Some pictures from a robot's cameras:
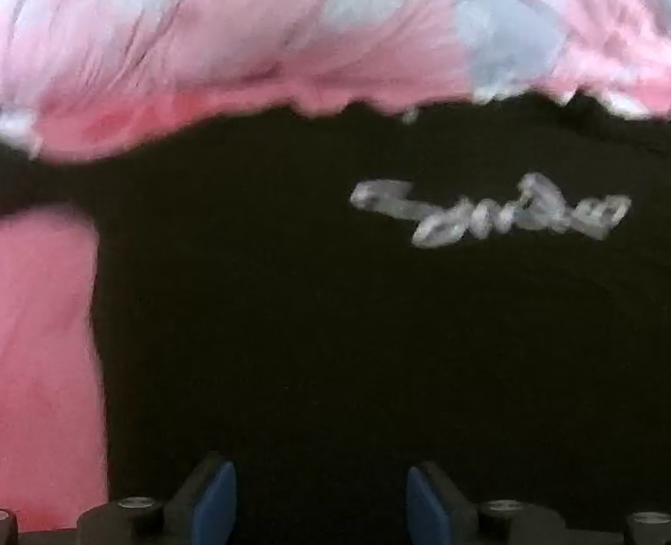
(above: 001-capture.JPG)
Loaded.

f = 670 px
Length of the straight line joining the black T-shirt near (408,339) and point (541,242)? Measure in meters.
0.118 m
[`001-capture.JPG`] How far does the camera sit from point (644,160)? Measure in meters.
0.465 m
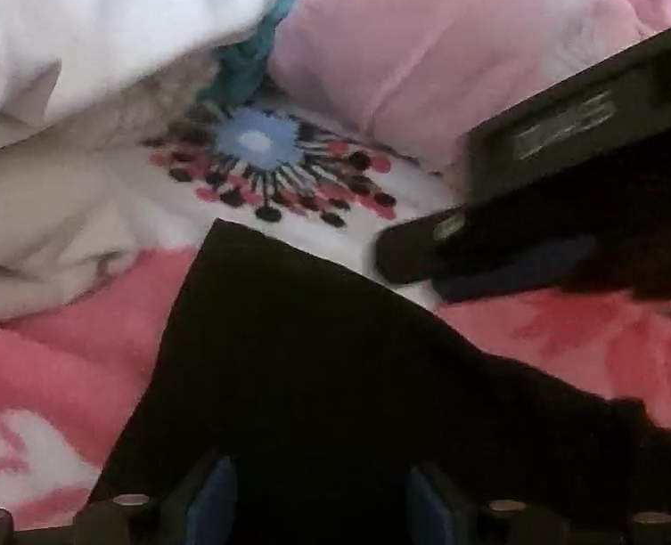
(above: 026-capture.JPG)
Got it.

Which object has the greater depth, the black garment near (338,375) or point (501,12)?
Point (501,12)
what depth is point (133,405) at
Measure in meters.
0.162 m
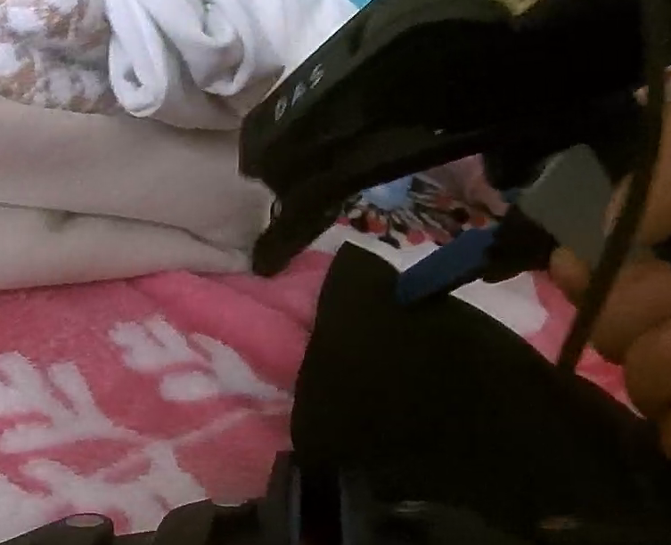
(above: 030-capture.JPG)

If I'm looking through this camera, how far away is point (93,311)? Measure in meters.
0.178 m
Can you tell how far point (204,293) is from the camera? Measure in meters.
0.206 m
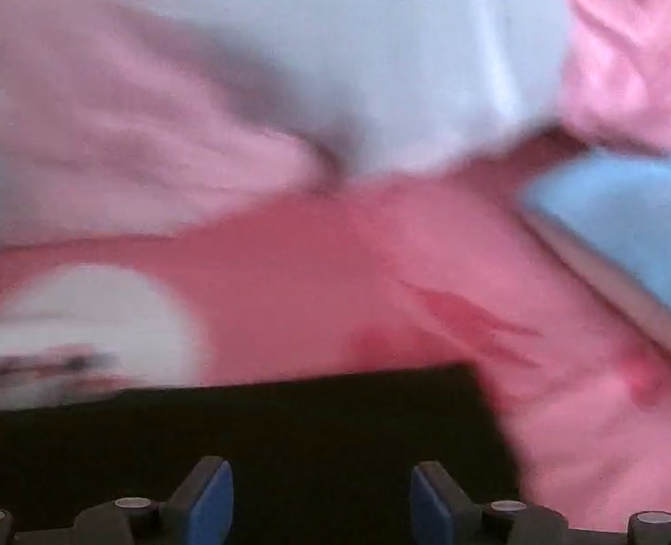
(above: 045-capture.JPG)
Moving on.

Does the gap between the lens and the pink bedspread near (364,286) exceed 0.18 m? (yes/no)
Yes
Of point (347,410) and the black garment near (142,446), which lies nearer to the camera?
The black garment near (142,446)
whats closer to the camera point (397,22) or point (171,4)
Point (171,4)
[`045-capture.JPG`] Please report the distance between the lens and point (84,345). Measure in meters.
0.279 m
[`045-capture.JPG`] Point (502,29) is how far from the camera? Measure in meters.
0.374 m
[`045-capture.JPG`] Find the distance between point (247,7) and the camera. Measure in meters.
0.260 m
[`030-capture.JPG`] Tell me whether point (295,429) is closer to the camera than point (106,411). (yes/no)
No
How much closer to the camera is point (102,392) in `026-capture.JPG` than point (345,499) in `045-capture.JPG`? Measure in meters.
0.085 m
